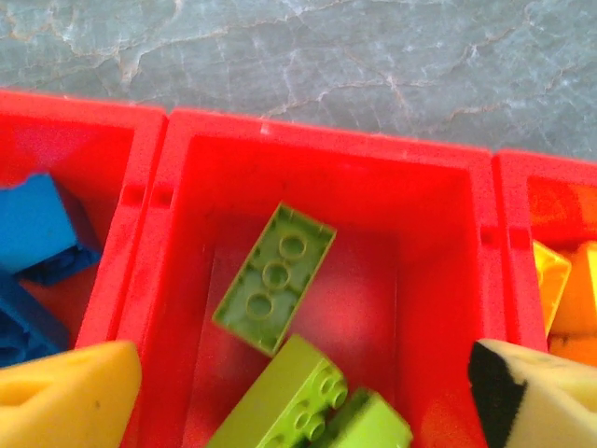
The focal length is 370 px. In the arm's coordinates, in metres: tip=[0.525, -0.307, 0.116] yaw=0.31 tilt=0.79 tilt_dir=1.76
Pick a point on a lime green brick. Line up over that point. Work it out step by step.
Lime green brick: at (259, 303)
Going straight down, the gripper lands at: (281, 357)
Gap right in the picture ~ -0.009 m
Gap up in the picture ~ 0.021 m
Picture right, in the arm's axes = (cos(yaw), sin(yaw)) = (cos(0.31), sin(0.31)) = (0.952, 0.305)
Picture up, in the arm's axes = (-sin(yaw), cos(yaw)) = (-0.305, 0.952)
Move = gap right * picture right + gap up * picture up = -0.009 * (0.952, 0.305) + 0.021 * (-0.305, 0.952) = (-0.015, 0.017) m
Goal = tip + move = (0.525, -0.307) + (-0.015, 0.017) = (0.510, -0.290) m
Distance to move = sqrt((-0.015)**2 + 0.017**2) = 0.023 m
Lined up to begin with (within 0.02 m)? 0.023 >= 0.02, so no
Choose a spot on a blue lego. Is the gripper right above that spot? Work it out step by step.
Blue lego: at (48, 242)
Going straight down, the gripper lands at: (281, 357)
Gap right in the picture ~ -0.100 m
Gap up in the picture ~ 0.047 m
Picture right, in the arm's axes = (cos(yaw), sin(yaw)) = (cos(0.31), sin(0.31)) = (0.952, 0.305)
Picture up, in the arm's axes = (-sin(yaw), cos(yaw)) = (-0.305, 0.952)
Move = gap right * picture right + gap up * picture up = -0.100 * (0.952, 0.305) + 0.047 * (-0.305, 0.952) = (-0.110, 0.014) m
Goal = tip + move = (0.525, -0.307) + (-0.110, 0.014) = (0.415, -0.293) m
Distance to move = sqrt((-0.110)**2 + 0.014**2) = 0.111 m
Lined up (within 0.02 m)? 0.111 >= 0.02, so no
